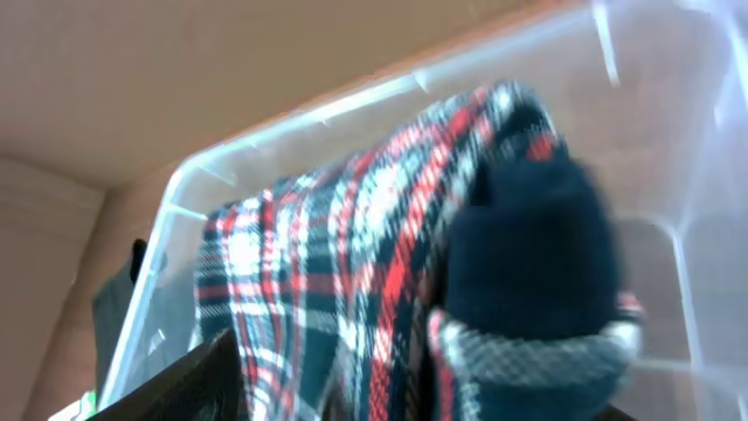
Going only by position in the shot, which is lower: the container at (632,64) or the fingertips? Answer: the fingertips
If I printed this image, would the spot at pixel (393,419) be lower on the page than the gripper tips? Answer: yes
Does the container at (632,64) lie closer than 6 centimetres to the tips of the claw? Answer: no
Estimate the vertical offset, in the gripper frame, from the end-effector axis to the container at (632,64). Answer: up 6.4 centimetres
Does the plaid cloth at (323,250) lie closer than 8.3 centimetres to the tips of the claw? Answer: yes
